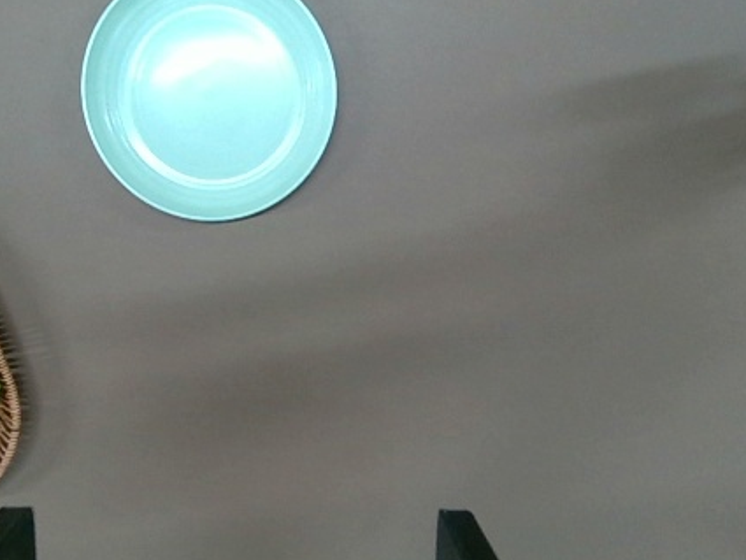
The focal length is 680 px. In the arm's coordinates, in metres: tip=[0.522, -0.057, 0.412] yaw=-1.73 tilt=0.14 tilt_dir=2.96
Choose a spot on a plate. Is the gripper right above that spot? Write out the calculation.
Plate: pixel (208, 79)
Where the gripper would land: (269, 230)
Offset right in the image ≈ -0.047 m
Offset up in the image ≈ 0.122 m
Image right, in the arm's axes = (cos(yaw), sin(yaw)) = (cos(-1.73), sin(-1.73)) = (-0.159, -0.987)
Image up, in the arm's axes = (-sin(yaw), cos(yaw)) = (0.987, -0.159)
Move = offset right × image right + offset up × image up = -0.047 × (-0.159, -0.987) + 0.122 × (0.987, -0.159) = (0.128, 0.027) m
New position = tip + move = (0.522, -0.057) + (0.128, 0.027) = (0.650, -0.030) m
Length of the move = √(0.128² + 0.027²) = 0.131 m
Lined up (within 0.02 m)? 0.131 ≥ 0.02, so no
